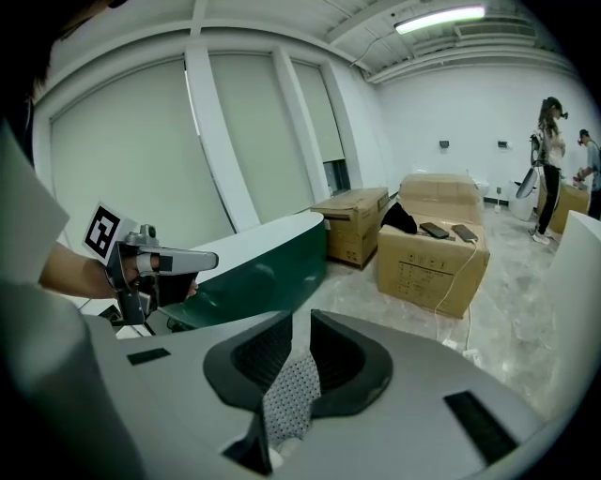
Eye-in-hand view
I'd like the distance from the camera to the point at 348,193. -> 1.44 m.
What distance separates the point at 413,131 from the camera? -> 1.90 m.
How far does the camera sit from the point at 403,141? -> 2.14 m.
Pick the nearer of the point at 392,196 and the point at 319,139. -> The point at 319,139.
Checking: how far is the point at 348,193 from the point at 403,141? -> 2.27 m.
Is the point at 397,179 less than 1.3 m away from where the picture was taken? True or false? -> False.
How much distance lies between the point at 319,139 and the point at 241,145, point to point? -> 1.05 m.
